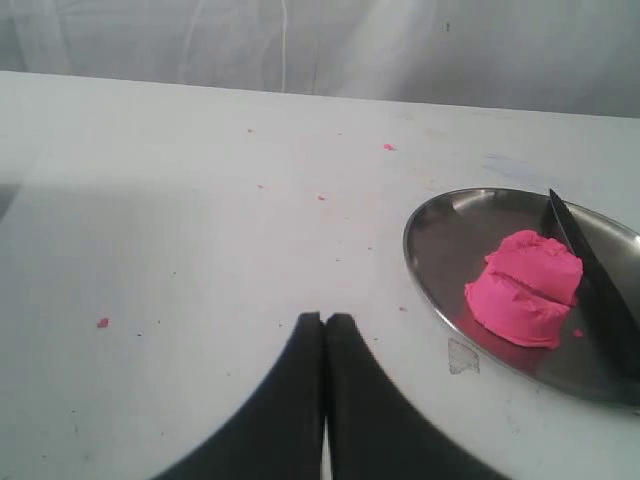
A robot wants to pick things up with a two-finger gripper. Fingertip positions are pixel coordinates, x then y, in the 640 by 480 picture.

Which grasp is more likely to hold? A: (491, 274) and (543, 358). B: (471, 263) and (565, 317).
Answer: B

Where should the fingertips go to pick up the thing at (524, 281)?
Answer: [[464, 263], [572, 321]]

